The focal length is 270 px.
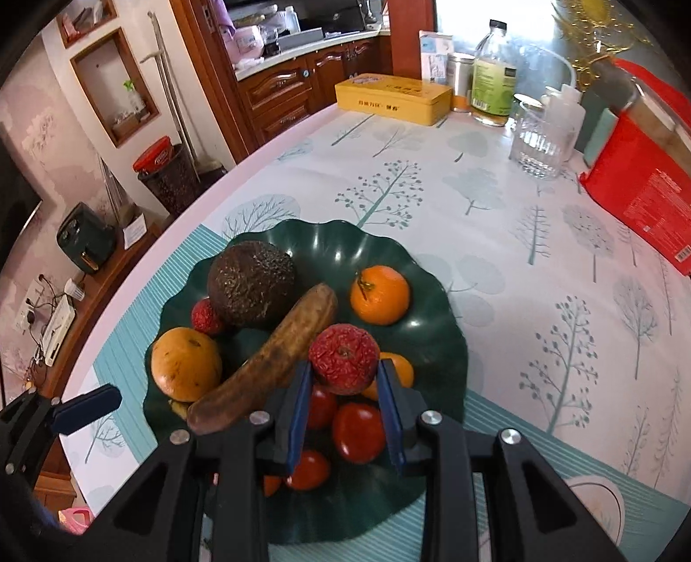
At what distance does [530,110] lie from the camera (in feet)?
0.93

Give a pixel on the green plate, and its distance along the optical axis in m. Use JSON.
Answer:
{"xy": [436, 345], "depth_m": 0.164}

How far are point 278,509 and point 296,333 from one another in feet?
0.39

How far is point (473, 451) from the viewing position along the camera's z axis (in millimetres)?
62

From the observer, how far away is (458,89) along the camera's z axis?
0.35 metres

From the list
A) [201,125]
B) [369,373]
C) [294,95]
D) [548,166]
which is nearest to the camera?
[369,373]

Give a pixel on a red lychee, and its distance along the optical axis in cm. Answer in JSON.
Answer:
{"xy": [344, 359], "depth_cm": 10.9}

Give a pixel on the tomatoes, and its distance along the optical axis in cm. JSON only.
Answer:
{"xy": [358, 431], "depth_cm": 13.2}

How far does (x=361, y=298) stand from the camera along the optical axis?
171mm

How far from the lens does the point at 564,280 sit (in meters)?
0.19

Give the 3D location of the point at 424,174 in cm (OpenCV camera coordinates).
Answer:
(9.0, -12.4, 28.5)

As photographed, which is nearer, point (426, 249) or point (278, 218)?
point (426, 249)

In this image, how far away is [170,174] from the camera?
90.7 cm

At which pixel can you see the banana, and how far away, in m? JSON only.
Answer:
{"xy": [264, 368], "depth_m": 0.146}

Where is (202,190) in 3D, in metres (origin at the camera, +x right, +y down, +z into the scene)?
(-0.699, -0.455, 1.139)

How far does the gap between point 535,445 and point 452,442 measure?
14.3 cm

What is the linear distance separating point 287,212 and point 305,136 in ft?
0.59

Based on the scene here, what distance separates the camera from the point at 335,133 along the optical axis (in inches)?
14.22

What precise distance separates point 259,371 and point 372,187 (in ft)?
0.72

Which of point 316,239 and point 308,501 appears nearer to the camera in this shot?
point 308,501

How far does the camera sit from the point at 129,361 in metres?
0.20
